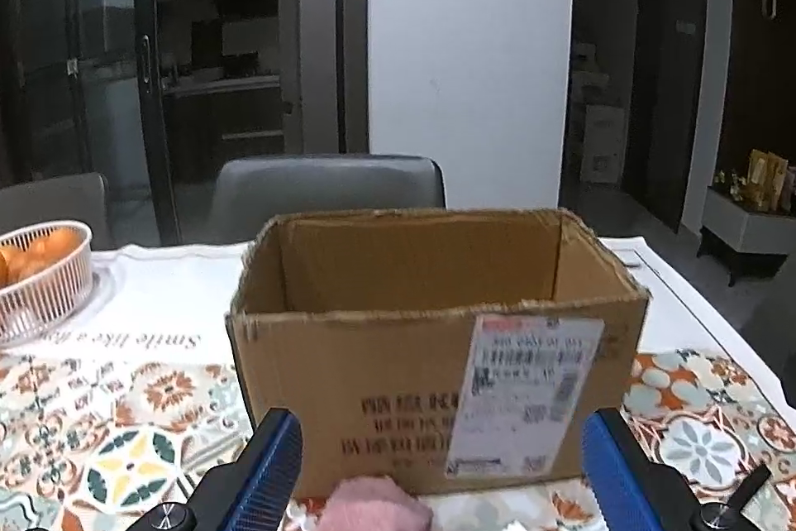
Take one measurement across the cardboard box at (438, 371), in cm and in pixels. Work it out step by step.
True size: about 20.5 cm
Edges: (435, 210), (442, 492)
Apparent size = sqrt((442 - 435)^2 + (492 - 210)^2) = 282 px
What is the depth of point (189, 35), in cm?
313.9
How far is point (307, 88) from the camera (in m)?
1.545
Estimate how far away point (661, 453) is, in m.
0.359
